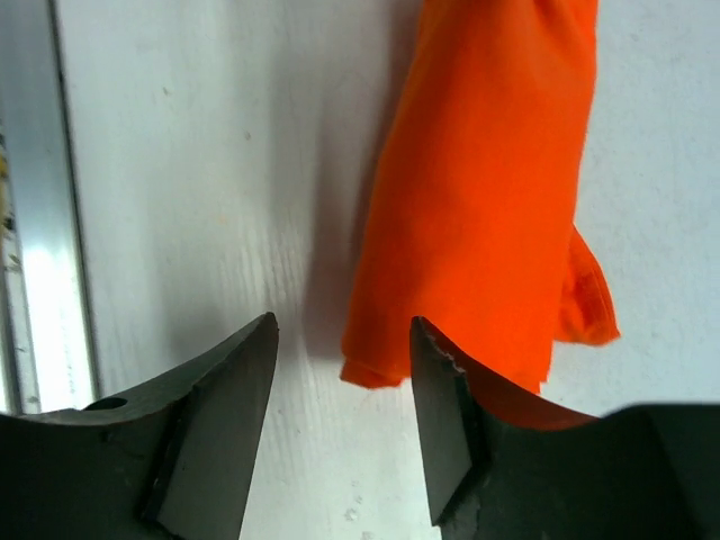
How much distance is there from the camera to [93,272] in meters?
0.175

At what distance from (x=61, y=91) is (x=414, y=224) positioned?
150 mm

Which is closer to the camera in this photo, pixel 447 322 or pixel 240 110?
pixel 447 322

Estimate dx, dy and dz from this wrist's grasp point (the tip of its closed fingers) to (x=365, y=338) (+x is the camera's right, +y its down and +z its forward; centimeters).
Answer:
(0.8, 0.7, 1.8)

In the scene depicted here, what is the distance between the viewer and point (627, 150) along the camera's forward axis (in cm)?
30.4

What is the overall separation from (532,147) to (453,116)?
0.043 metres

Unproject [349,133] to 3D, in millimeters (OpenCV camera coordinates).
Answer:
(-6, -72, 220)

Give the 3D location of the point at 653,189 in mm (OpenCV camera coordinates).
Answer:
(211, -63, 314)

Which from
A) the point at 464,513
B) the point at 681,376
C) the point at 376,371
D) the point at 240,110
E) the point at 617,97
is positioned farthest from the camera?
the point at 681,376

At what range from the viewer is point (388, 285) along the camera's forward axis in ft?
0.550

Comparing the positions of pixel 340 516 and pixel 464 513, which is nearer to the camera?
pixel 464 513

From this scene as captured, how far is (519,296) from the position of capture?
19.5cm

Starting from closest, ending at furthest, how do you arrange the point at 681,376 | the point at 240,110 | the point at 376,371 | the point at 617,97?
the point at 376,371
the point at 240,110
the point at 617,97
the point at 681,376

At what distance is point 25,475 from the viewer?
0.044m

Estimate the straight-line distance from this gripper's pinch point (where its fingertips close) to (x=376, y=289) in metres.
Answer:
0.025

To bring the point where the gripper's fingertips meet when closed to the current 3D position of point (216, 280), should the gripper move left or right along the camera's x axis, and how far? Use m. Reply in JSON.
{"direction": "left", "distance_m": 0.057}

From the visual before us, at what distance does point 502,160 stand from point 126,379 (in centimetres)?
17.9

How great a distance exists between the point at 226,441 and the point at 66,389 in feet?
0.384

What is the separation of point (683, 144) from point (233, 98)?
0.330 m

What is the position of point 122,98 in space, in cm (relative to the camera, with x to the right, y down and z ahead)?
(-9.8, -7.3, 17.9)

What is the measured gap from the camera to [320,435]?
212mm

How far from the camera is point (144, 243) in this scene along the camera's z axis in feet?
0.598

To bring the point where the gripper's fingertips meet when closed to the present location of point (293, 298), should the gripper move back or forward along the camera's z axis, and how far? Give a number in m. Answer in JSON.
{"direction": "forward", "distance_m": 0.058}

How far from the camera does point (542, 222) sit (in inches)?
7.86

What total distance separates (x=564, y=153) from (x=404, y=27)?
4.29 inches

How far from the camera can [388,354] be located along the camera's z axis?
16.4 centimetres

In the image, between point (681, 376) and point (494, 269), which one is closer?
point (494, 269)
